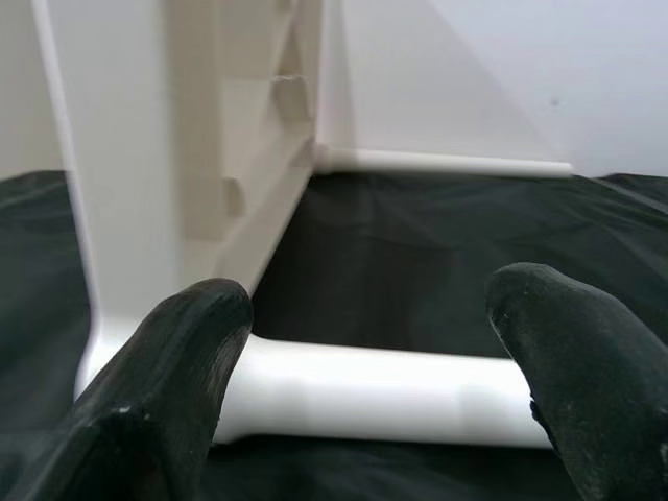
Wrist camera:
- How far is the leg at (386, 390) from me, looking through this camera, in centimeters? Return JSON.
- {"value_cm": 17.0}
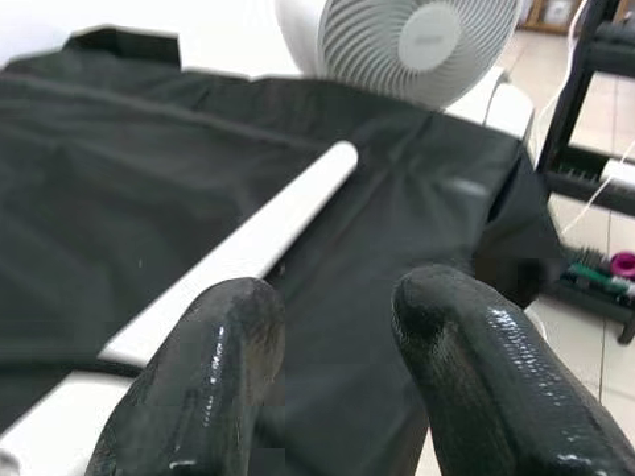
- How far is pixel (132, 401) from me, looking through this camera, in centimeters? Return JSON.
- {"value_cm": 6.6}
